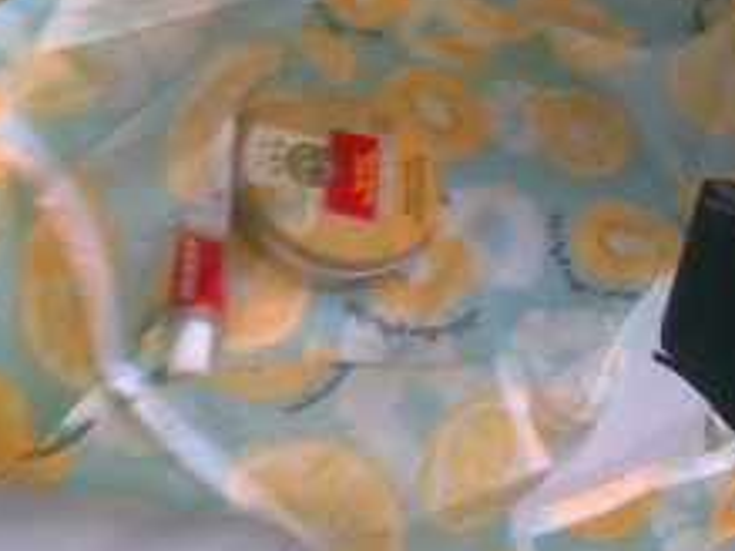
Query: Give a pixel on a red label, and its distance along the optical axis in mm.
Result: x=340, y=183, 248 mm
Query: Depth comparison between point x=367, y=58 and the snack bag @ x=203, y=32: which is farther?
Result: No snack bag visible
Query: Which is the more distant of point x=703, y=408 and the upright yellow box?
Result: No upright yellow box visible
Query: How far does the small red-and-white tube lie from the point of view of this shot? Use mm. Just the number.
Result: 217
